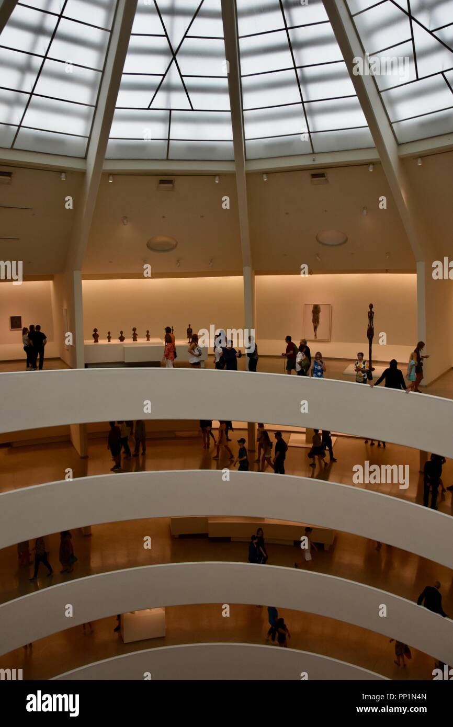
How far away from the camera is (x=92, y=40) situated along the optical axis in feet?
56.5

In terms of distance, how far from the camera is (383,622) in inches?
773

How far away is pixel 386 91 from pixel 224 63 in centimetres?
491

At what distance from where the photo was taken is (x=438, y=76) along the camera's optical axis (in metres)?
17.2

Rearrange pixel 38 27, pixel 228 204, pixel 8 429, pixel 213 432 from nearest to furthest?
pixel 38 27 → pixel 8 429 → pixel 228 204 → pixel 213 432

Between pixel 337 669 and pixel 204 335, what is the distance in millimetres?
14539

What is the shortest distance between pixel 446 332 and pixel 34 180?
16470 millimetres

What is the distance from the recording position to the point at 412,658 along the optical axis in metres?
20.7

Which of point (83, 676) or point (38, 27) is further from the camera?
point (83, 676)

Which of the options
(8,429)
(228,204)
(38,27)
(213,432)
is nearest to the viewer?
(38,27)

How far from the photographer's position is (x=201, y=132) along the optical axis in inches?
817

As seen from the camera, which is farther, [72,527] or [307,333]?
[307,333]

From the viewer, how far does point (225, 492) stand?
71.1 feet

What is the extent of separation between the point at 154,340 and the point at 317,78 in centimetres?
1275

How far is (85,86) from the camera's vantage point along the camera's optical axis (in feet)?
61.0

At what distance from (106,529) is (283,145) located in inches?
642

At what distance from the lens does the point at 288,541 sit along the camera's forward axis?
23.9 meters

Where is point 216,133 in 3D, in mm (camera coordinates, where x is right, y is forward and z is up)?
(-329, 20875, 7826)

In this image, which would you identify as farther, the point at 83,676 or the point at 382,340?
the point at 382,340

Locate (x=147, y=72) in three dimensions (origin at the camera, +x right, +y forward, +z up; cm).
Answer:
(-236, 1841, 874)

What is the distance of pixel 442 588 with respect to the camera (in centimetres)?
2030

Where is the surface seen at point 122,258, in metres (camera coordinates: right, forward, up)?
(-4.22, 24.94, 4.26)

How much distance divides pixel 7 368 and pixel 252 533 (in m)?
12.1
